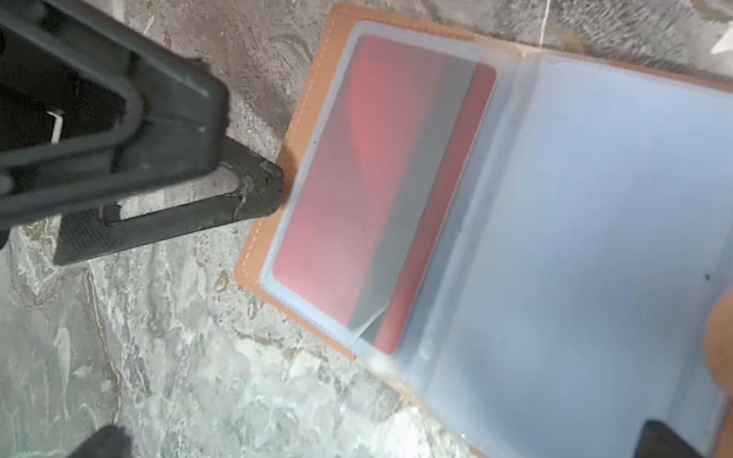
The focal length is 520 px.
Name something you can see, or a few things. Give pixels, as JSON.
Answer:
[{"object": "clear sleeve", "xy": [597, 249]}]

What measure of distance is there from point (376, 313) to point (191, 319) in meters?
0.099

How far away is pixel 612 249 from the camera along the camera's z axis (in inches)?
4.91

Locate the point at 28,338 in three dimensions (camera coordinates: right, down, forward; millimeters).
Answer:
(-184, 53, 298)

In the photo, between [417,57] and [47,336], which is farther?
[47,336]

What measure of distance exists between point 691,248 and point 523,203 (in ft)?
0.131

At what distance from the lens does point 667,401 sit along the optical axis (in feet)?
0.380

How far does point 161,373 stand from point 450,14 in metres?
0.179

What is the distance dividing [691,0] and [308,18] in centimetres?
13.8

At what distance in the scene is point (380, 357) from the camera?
0.158 m

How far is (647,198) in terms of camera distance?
0.396 feet

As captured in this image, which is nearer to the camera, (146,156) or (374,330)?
(146,156)

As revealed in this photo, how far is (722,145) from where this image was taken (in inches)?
4.42

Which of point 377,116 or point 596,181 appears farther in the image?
point 377,116

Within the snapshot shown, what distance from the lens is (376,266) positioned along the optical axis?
161mm

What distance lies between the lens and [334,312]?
0.547 feet

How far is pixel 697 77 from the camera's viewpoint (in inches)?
4.88

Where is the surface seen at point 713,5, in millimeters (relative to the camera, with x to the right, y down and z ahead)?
(89, -54, 123)
